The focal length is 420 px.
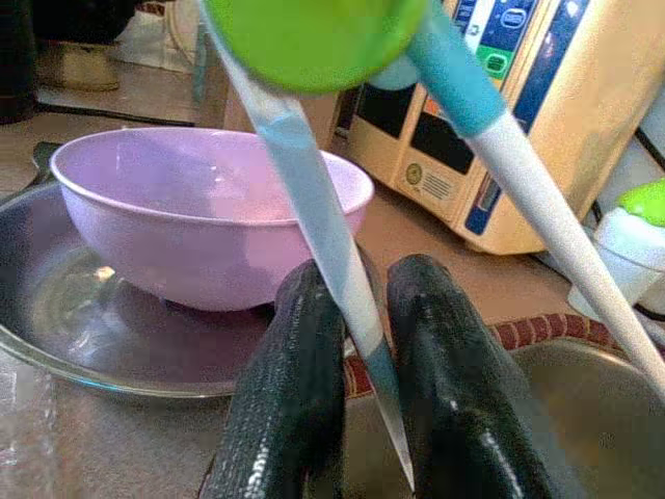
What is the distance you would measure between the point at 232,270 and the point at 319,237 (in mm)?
95

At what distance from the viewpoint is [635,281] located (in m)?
0.29

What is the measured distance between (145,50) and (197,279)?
691 mm

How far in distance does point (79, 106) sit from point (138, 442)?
0.42 metres

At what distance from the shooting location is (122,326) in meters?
0.18

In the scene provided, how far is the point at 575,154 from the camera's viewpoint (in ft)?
0.99

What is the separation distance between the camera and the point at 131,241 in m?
0.15

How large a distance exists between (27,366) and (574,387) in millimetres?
332

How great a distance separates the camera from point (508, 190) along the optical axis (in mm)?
70

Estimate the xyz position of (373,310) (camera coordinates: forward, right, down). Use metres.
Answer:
(0.076, 0.007, 0.012)

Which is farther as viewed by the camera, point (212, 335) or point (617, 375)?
point (617, 375)

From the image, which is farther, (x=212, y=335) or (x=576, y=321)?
(x=576, y=321)

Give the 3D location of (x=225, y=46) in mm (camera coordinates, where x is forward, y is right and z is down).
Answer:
(50, -13, -24)

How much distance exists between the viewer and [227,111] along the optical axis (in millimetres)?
362

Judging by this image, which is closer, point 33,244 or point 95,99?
point 33,244

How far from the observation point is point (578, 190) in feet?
1.10

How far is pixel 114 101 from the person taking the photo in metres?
0.49

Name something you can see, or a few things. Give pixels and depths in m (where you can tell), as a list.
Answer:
- green disc (313, 37): 0.050 m
- pale blue blade-like utensil (313, 230): 0.065 m
- white-and-teal handle (520, 178): 0.068 m
- glass plate (92, 352)
